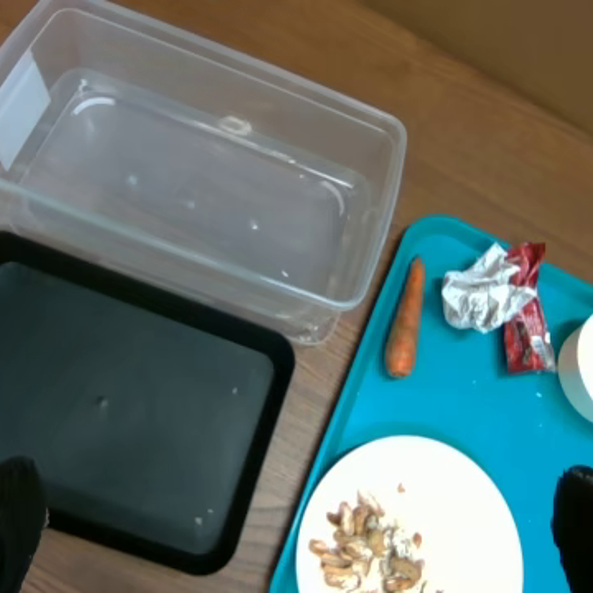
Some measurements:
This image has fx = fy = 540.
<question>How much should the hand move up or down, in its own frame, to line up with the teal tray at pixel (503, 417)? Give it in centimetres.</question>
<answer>The up/down move of the end effector in its own frame that lines it up with the teal tray at pixel (503, 417) is 24.5 cm down.</answer>
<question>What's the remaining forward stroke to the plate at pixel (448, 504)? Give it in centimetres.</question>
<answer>About 25.9 cm.</answer>
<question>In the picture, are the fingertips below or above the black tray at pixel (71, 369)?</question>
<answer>In the picture, the fingertips are below the black tray at pixel (71, 369).</answer>
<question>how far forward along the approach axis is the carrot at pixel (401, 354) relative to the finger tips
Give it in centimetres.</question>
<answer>Roughly 32.9 cm.</answer>
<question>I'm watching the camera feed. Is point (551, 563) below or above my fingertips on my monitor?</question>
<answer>Point (551, 563) appears below the fingertips in the photo.</answer>
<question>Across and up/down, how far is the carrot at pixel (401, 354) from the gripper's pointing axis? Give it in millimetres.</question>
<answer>The sideways and vertical offset from the gripper's axis to the carrot at pixel (401, 354) is 86 mm to the right and 178 mm down.</answer>
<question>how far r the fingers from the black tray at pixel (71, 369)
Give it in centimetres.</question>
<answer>37.8 cm, roughly.</answer>
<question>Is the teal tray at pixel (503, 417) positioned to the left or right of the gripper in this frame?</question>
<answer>right</answer>
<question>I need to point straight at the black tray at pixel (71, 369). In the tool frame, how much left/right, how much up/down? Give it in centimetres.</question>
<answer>The alignment correction needed for the black tray at pixel (71, 369) in gripper coordinates is 18.4 cm to the left and 16.6 cm down.</answer>
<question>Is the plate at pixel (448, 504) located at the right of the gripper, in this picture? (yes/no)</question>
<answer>yes</answer>
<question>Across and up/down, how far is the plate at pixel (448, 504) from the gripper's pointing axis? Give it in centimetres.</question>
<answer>To center the plate at pixel (448, 504) on the tool axis, the gripper moves 12.4 cm to the right and 28.3 cm down.</answer>
